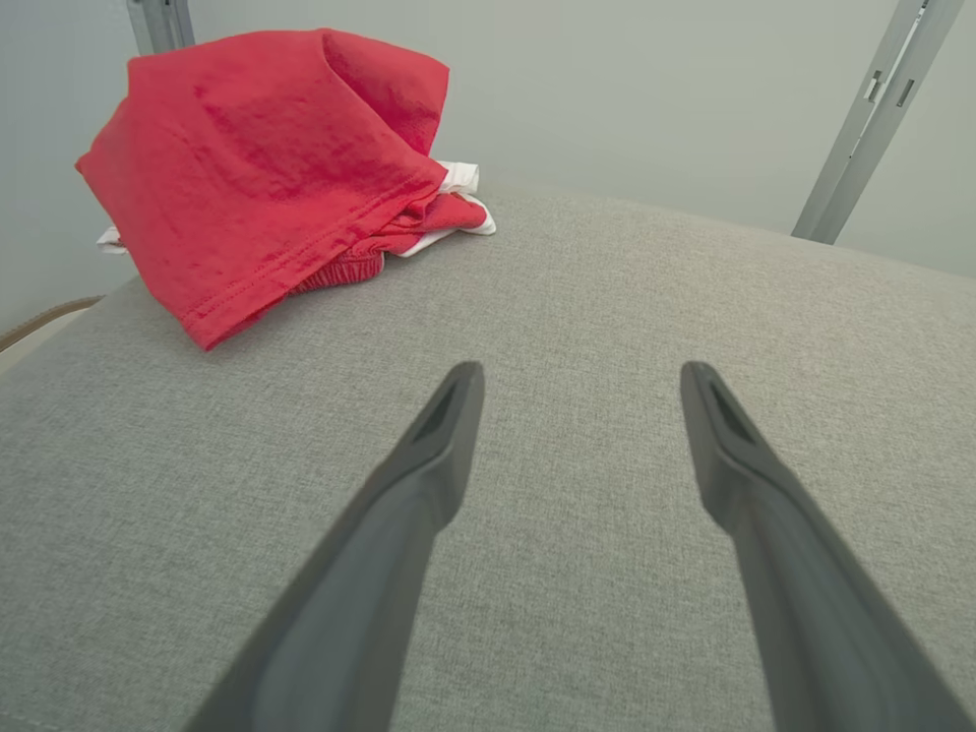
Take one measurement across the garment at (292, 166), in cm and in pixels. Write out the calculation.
Actual size ≈ 22.3 cm
Edge pixels: (112, 222), (439, 122)
Size in the image = √((439 - 112)² + (222 - 122)²) = 342 px
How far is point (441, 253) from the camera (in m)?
0.355
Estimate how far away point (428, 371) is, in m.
0.264
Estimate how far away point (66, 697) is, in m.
0.155
